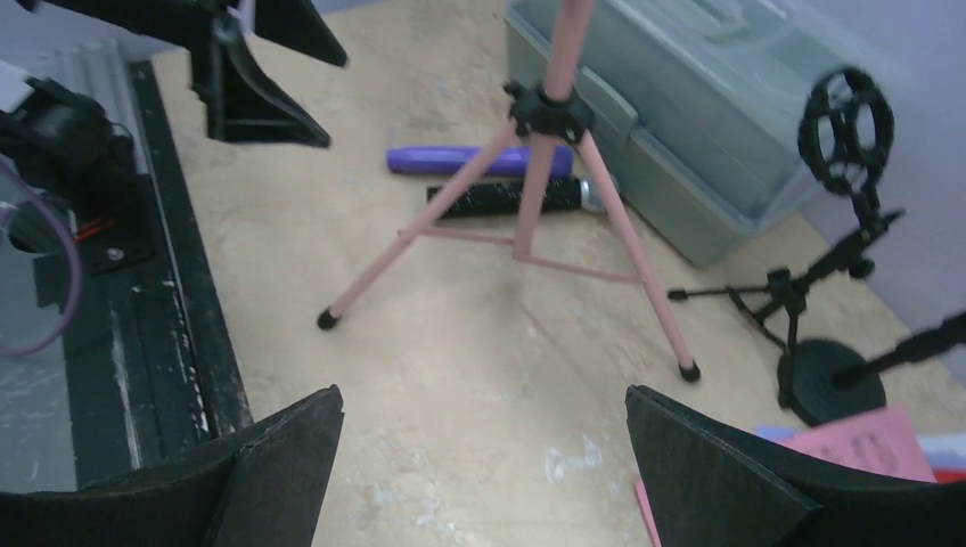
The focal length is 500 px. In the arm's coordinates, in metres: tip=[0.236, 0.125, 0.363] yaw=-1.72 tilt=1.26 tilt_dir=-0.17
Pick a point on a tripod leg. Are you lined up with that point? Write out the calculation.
Tripod leg: pixel (471, 171)
Where the gripper would land if it went straight down: (461, 513)
Offset right in the picture ≈ -0.001 m
Offset up in the picture ≈ 0.230 m
Picture right, in the arm's axes = (cos(yaw), sin(yaw)) = (cos(-1.72), sin(-1.72)) = (-0.149, -0.989)
Picture up, in the arm's axes = (-sin(yaw), cos(yaw)) = (0.989, -0.149)
Move = offset right × picture right + offset up × picture up = -0.001 × (-0.149, -0.989) + 0.230 × (0.989, -0.149) = (0.228, -0.033) m
New position = tip + move = (0.236, 0.125) + (0.228, -0.033) = (0.464, 0.092) m
Distance to move = √(0.228² + (-0.033)²) = 0.230 m
Lined up (within 0.02 m)? 0.230 ≥ 0.02, so no
